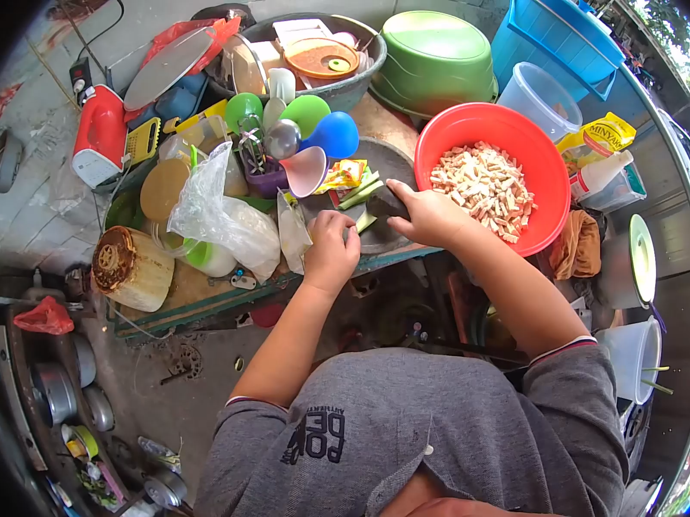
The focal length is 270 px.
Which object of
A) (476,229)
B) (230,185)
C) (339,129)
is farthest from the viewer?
(230,185)

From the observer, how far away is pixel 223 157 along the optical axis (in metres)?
0.276

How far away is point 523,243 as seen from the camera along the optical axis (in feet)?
1.451

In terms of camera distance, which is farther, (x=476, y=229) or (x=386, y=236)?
(x=386, y=236)

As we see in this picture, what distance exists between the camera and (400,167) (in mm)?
488

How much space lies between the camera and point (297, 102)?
0.333 m

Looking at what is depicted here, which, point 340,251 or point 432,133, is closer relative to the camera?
point 340,251

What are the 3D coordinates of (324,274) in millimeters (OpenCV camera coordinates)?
(-27, 20, 346)

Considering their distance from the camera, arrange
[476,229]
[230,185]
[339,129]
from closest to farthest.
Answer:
[476,229] → [339,129] → [230,185]

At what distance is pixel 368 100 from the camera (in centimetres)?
58.2

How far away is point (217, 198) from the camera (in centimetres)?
31.0

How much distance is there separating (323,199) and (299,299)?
0.207m

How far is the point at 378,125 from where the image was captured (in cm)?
57.2

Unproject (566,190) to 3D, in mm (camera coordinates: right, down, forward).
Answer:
(443, -143, 383)

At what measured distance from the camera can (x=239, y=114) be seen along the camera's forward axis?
0.386 m

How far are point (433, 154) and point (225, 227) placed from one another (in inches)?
16.88

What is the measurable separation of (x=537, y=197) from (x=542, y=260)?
0.147 metres

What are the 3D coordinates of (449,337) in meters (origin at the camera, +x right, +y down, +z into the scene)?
(0.491, 0.374, 1.150)

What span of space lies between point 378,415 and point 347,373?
0.057 meters

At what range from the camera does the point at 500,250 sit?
26.8cm

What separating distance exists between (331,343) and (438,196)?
1.116 meters

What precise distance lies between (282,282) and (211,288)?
144 mm
